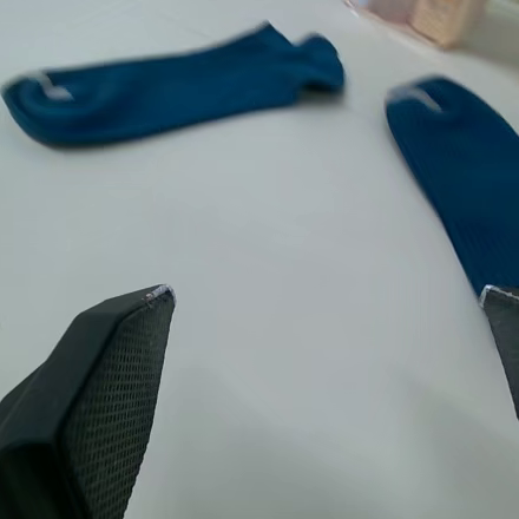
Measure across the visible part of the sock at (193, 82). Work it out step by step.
True size ≈ 20.6 cm
Endpoints: (15, 120), (336, 53)
Apparent size = sqrt((336 - 15)^2 + (120 - 53)^2) = 328 px
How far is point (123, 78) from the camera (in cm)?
27.2
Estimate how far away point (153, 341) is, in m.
0.091
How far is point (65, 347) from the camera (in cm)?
6.9
